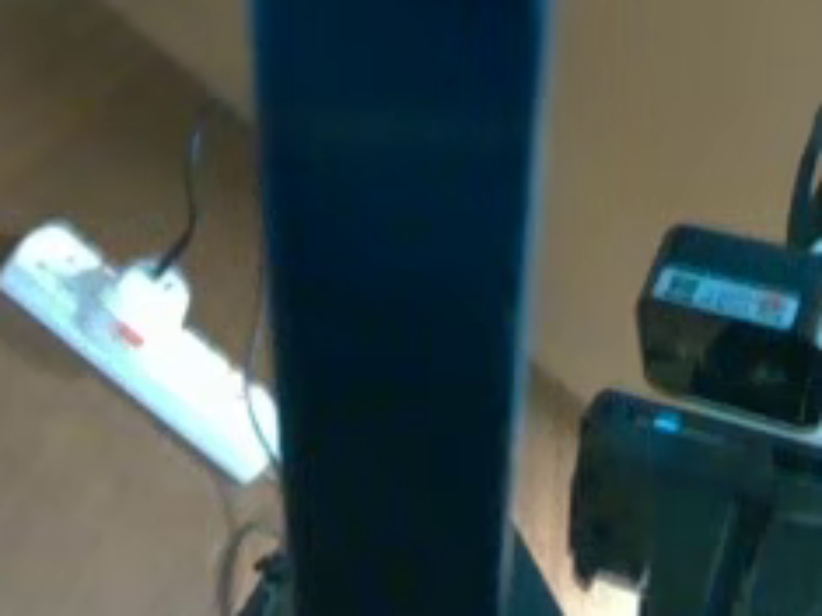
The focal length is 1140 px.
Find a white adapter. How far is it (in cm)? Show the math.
Position in the image: (117, 309)
Edge pixels: (119, 383), (188, 299)
Apparent span = sqrt((188 - 119)^2 + (383 - 299)^2) = 109 px
Real span ≈ 6.6 cm
Depth = focal length * real span / apparent span = 1140 * 6.6 / 109 = 69.0 cm
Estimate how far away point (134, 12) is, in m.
1.064
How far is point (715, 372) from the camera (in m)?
0.267
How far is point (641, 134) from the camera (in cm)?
100.8
